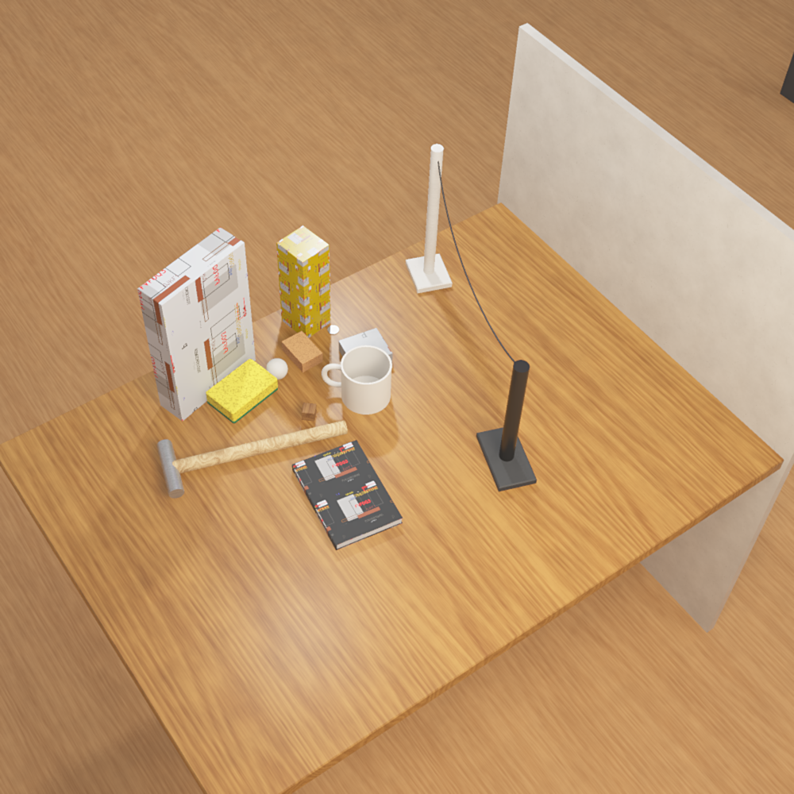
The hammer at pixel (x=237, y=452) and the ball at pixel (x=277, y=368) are 0.6 feet apart.
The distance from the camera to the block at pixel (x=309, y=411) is 7.2 feet.
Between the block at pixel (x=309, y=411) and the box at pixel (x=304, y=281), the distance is 0.8 feet.
